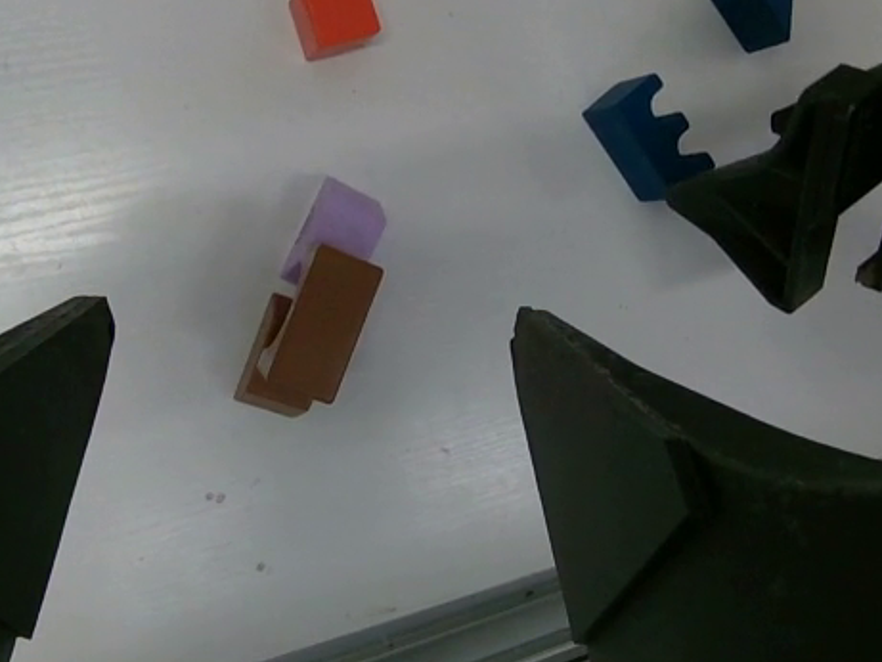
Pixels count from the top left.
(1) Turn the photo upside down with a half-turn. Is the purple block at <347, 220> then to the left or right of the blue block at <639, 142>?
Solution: Right
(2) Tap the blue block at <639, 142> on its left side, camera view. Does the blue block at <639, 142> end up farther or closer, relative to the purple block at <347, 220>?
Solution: Farther
